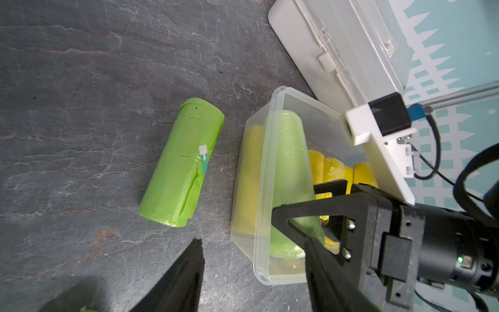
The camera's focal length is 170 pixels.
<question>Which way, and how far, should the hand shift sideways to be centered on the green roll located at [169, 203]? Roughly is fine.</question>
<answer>8 cm to the left.</answer>
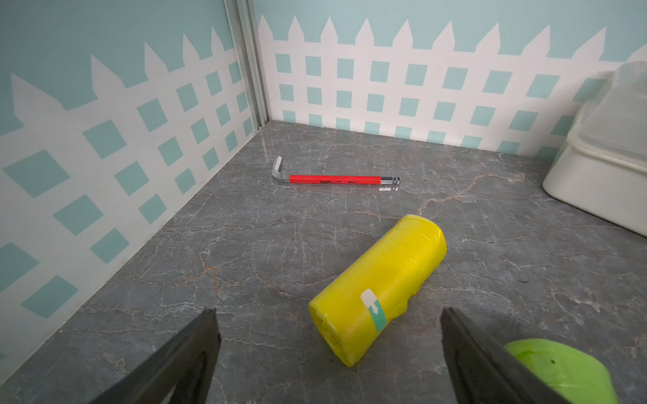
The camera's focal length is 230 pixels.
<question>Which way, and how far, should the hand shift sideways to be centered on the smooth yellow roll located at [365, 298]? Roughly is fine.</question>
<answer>3 cm to the right.</answer>
